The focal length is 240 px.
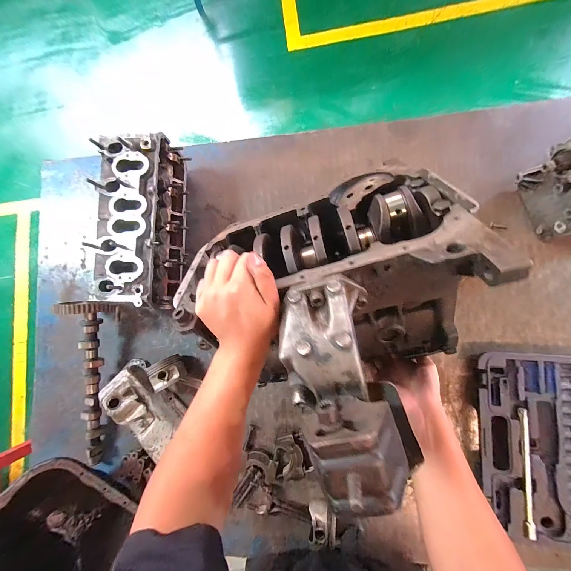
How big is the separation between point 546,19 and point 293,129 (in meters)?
1.278

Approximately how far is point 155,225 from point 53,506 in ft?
2.342

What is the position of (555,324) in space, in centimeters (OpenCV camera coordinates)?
(63.6, 9.2, 56.4)

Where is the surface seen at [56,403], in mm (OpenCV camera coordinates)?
(-650, 336, 680)

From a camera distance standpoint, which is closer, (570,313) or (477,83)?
(570,313)

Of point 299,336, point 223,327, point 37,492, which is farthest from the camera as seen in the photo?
point 37,492

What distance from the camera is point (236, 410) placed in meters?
0.279

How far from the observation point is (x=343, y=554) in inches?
19.06

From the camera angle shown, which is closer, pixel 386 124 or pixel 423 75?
pixel 386 124

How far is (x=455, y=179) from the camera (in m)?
0.629

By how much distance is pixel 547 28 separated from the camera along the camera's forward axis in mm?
1158

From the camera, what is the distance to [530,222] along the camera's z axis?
58.6 cm

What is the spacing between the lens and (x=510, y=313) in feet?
1.911

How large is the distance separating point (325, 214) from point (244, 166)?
1.227ft

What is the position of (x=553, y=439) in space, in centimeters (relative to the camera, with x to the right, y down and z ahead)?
(57.3, 32.9, 51.3)

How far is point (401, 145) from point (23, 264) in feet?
8.428

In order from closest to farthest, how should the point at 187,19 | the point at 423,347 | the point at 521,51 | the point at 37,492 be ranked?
the point at 423,347 → the point at 37,492 → the point at 521,51 → the point at 187,19

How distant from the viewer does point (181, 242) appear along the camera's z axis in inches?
25.56

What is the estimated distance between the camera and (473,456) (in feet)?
1.831

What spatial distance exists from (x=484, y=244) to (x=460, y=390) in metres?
0.522

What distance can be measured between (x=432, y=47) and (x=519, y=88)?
0.495 meters

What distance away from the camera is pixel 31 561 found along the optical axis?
0.539 meters

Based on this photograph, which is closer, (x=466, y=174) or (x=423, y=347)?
(x=423, y=347)
